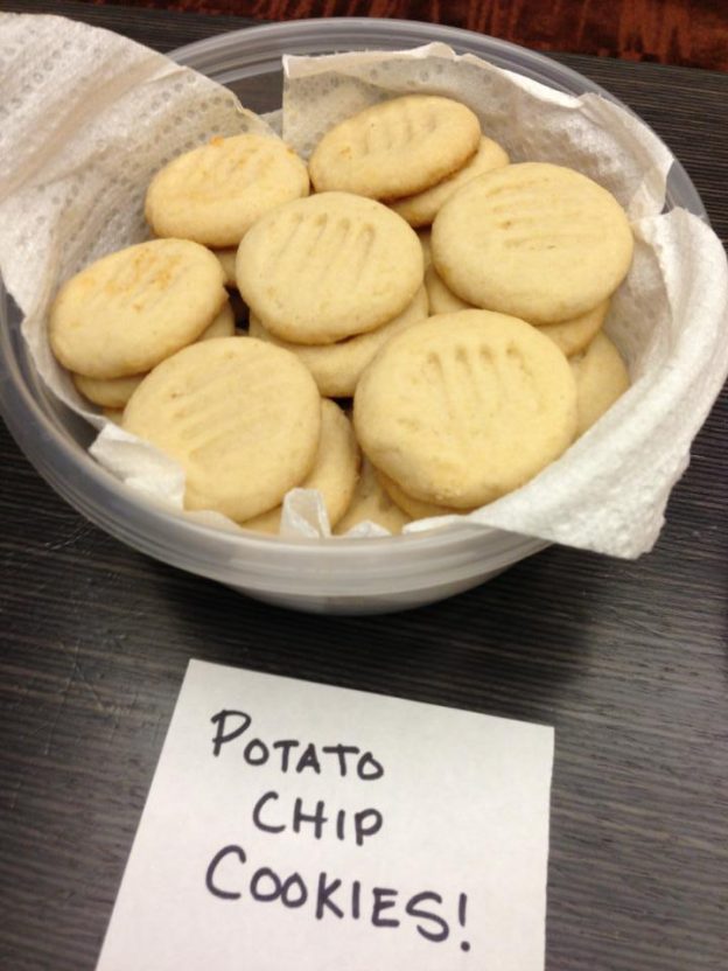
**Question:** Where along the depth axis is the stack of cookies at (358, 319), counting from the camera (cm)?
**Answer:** 32.3 cm

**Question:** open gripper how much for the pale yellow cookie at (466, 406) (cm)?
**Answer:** 5.4 cm

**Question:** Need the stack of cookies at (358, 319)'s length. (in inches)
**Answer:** 5.9 in

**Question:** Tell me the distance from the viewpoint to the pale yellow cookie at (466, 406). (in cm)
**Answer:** 30.4 cm

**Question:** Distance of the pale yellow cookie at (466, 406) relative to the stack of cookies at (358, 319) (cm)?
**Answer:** 4.0 cm

